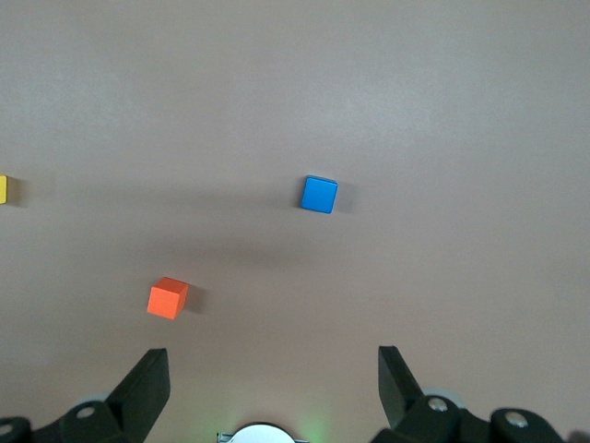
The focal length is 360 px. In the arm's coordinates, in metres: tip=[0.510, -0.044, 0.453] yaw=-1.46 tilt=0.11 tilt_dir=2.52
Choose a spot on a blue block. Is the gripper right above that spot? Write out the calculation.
Blue block: pixel (318, 198)
Spot straight below the gripper: (306, 209)
Error right in the picture: about 0.018 m
Error up in the picture: about 0.018 m
Picture right, in the arm's axes = (cos(yaw), sin(yaw)) = (cos(-1.46), sin(-1.46)) = (0.111, -0.994)
Picture up, in the arm's axes = (-sin(yaw), cos(yaw)) = (0.994, 0.111)
Move = error right * picture right + error up * picture up = 0.018 * (0.111, -0.994) + 0.018 * (0.994, 0.111) = (0.020, -0.016) m
Goal = tip + move = (0.510, -0.044) + (0.020, -0.016) = (0.530, -0.060) m
Length of the move = sqrt(0.020^2 + (-0.016)^2) = 0.026 m
Lined up (within 0.02 m)? 0.026 >= 0.02, so no
